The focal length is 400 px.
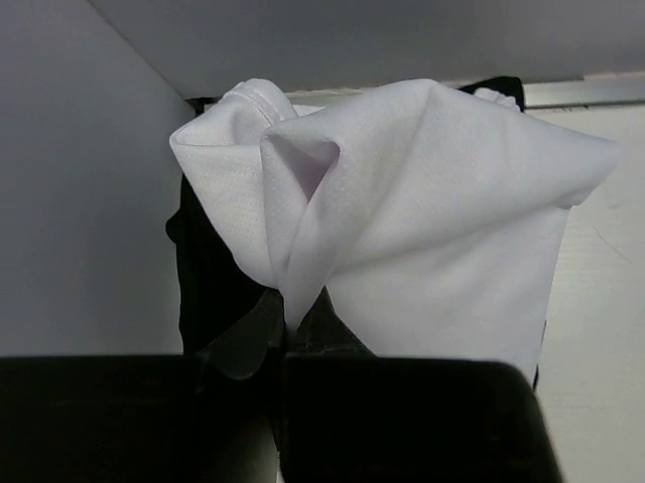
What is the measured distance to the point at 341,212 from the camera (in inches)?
4.63

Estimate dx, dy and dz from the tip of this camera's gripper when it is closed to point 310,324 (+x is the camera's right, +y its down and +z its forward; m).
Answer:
(0.004, 0.003, -0.050)

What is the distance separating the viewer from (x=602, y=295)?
30.5 cm

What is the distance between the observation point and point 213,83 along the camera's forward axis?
34.0 cm

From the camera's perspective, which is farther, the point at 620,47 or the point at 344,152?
the point at 620,47

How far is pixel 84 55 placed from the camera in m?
0.253

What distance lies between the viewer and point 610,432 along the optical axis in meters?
0.292

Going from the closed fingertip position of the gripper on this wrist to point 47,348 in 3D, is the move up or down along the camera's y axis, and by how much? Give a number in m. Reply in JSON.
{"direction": "down", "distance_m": 0.042}

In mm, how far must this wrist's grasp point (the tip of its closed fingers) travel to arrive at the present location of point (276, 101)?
76

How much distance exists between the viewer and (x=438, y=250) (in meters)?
0.154

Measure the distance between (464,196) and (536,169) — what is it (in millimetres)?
35

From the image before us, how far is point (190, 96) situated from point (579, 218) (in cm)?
35.0

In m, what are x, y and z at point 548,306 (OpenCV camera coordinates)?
(0.185, 0.048, 0.310)

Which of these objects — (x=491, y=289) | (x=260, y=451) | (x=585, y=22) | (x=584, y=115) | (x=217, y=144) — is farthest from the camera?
(x=584, y=115)

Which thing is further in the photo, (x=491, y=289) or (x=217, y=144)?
(x=491, y=289)

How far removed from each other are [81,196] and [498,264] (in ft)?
0.806

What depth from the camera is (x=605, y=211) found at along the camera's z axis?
0.313 metres

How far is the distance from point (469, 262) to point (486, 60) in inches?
8.80

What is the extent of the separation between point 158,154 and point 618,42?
0.372 meters

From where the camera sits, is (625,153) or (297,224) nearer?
(297,224)

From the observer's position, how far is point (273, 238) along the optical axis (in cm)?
13.0

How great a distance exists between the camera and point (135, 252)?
1.009 ft

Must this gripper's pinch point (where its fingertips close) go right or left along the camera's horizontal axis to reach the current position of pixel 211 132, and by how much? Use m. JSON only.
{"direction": "left", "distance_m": 0.032}

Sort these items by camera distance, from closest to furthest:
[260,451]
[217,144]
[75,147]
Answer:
[260,451] → [217,144] → [75,147]

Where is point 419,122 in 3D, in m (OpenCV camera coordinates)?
(0.035, -0.041, 0.133)

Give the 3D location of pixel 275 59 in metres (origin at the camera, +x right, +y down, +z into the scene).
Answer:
(-0.031, -0.146, 0.309)
